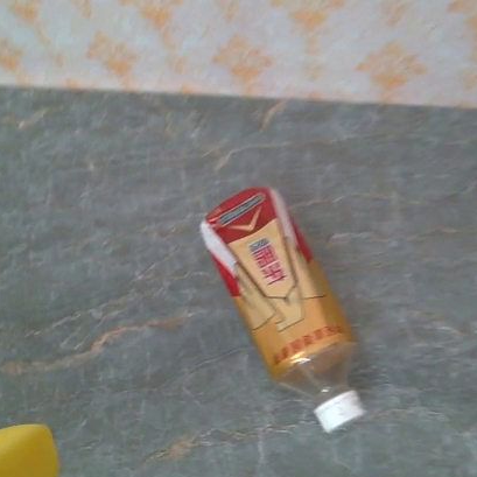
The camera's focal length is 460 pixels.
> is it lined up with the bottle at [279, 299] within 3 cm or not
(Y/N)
N
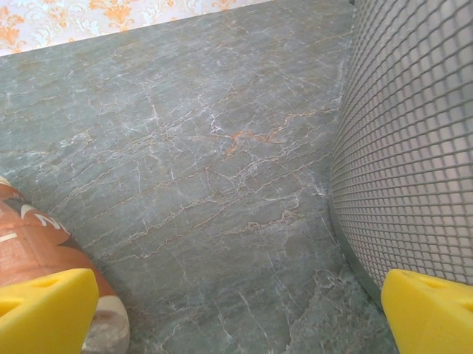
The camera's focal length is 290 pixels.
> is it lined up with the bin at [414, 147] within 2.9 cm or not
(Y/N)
N
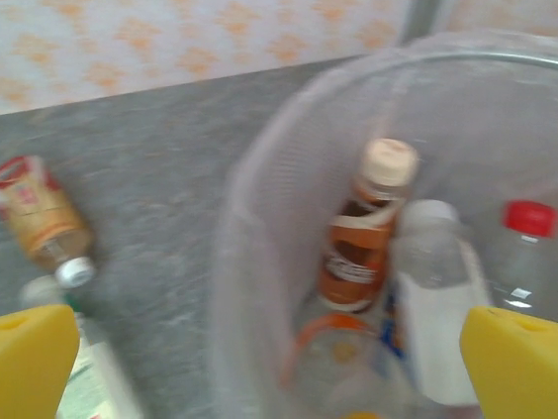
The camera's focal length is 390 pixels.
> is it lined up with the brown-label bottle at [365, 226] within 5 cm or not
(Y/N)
N
